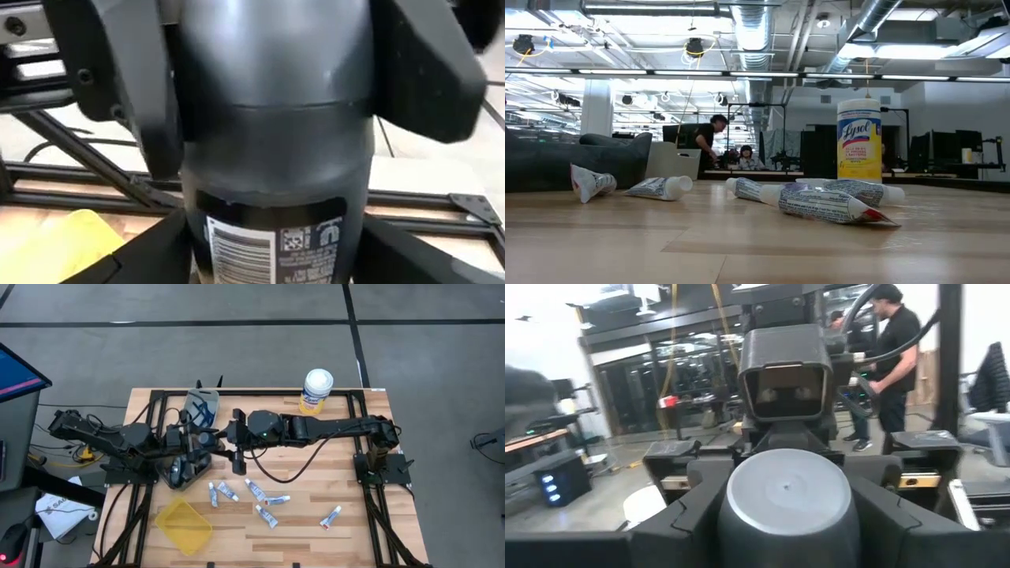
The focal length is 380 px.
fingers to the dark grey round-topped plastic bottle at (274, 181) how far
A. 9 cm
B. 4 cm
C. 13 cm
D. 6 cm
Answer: B
